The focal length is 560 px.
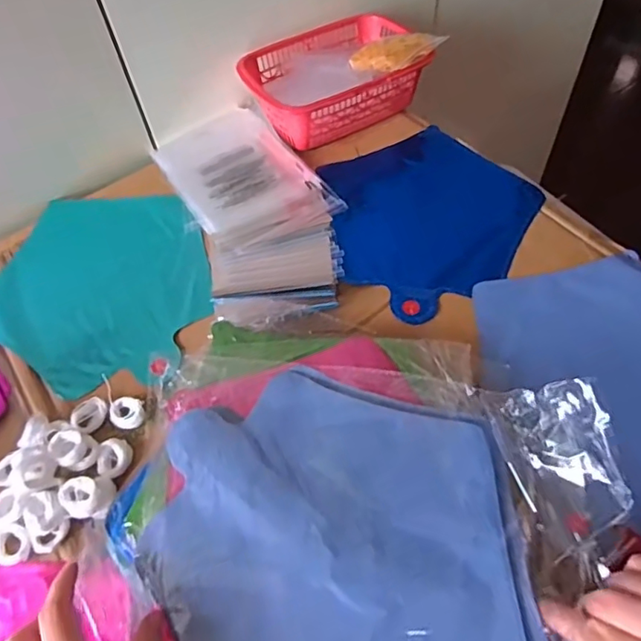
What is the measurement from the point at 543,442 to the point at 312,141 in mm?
400

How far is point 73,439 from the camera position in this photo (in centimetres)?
46.3

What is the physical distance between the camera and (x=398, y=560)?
37.6cm

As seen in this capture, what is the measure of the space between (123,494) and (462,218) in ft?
1.294

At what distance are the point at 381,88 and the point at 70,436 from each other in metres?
0.469

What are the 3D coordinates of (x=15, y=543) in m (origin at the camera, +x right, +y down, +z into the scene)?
(-0.221, 0.158, 0.441)

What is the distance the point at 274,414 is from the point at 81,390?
19.1 cm

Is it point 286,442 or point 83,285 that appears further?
point 83,285

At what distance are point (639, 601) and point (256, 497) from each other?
227mm

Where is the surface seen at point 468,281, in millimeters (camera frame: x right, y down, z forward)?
(140, -39, 531)

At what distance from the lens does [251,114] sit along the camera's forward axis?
2.227ft

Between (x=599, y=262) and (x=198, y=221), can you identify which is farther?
(x=198, y=221)

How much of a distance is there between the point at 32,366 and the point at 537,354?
17.67 inches

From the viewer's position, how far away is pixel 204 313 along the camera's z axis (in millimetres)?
536

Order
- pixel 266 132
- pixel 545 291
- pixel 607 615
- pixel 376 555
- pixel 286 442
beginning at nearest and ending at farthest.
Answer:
pixel 607 615 < pixel 376 555 < pixel 286 442 < pixel 545 291 < pixel 266 132

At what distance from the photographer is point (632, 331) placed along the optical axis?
0.501 meters

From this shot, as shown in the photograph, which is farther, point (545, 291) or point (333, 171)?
point (333, 171)

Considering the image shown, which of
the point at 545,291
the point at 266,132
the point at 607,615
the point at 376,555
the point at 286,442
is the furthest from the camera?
the point at 266,132

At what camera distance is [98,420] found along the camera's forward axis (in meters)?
0.483

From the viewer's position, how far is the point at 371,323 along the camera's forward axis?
1.675 ft

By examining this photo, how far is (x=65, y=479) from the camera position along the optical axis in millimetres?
461

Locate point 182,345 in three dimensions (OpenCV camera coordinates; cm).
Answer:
(-12.6, 2.0, 52.2)

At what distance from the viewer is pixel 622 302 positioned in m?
0.509
